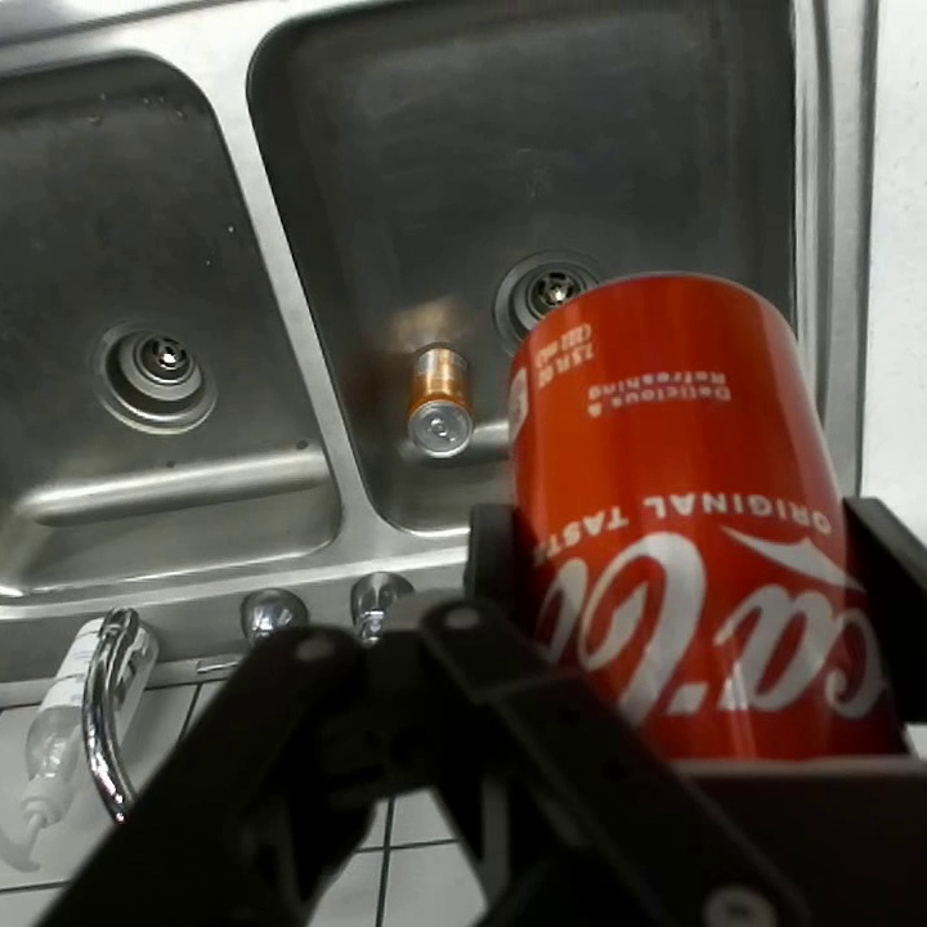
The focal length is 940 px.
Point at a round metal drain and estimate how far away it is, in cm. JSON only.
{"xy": [155, 390], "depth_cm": 89.3}
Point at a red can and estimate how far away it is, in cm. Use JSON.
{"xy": [693, 590], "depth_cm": 12.9}
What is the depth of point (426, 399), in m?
0.815
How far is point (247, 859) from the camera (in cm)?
8.6
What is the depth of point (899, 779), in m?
0.097
